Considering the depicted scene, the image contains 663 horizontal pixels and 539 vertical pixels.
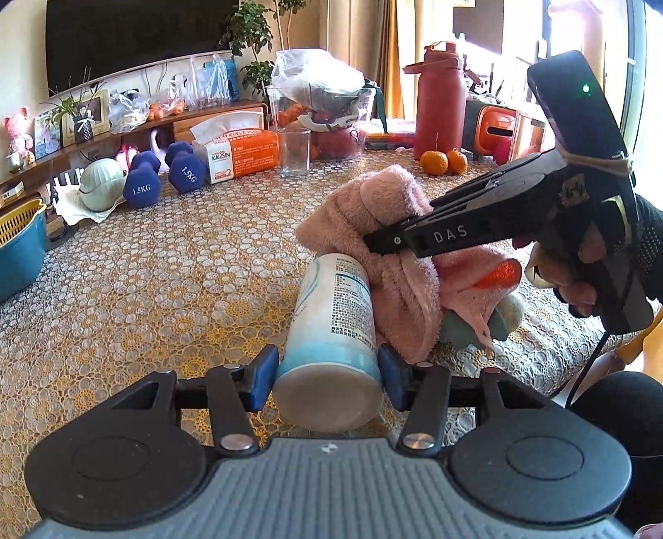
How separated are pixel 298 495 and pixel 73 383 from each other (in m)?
0.241

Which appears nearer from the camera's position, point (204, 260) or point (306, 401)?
point (306, 401)

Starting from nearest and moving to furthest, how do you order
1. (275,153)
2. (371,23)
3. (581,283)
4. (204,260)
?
(581,283) < (204,260) < (275,153) < (371,23)

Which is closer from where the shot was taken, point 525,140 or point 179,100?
point 525,140

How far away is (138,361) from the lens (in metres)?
0.200

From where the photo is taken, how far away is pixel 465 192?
196mm

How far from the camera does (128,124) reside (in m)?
1.166

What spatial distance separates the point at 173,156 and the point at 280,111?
22.7 cm

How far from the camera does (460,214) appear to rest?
0.457 ft

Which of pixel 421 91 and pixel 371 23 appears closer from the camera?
pixel 421 91

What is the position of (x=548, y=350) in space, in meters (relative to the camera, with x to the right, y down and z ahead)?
(0.185, 0.063, 0.209)

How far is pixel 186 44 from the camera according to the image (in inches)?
49.44

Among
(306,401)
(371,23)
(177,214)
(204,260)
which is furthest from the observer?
(371,23)

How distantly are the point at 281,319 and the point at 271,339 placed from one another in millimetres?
22

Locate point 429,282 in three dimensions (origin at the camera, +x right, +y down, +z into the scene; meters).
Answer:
(0.062, 0.004, 0.184)

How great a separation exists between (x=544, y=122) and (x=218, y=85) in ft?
5.360

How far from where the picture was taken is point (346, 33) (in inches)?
52.69

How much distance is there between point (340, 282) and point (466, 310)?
81mm

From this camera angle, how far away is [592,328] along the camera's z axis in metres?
0.225

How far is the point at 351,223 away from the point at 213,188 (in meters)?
0.338

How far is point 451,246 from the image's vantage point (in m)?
0.152

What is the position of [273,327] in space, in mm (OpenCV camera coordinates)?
(-42, 39, 235)

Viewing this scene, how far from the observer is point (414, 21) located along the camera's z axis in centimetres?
122.1
